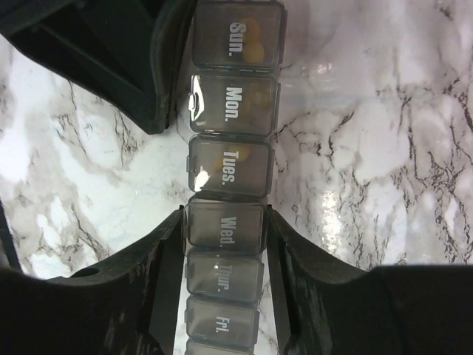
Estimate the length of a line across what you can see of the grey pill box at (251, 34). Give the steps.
True size ≈ 3.9 cm
Edges: (194, 32), (284, 36)
Apparent size = √((284 − 194)² + (36 − 32)²) = 90 px
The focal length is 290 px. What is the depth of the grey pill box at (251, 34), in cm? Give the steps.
Distance = focal length × true size / apparent size = 290 × 3.9 / 90 = 12.6 cm
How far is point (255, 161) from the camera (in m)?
0.13
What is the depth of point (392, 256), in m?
0.17
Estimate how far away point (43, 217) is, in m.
0.21
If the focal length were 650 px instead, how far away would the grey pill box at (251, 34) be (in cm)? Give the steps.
Distance = focal length × true size / apparent size = 650 × 3.9 / 90 = 28.2 cm
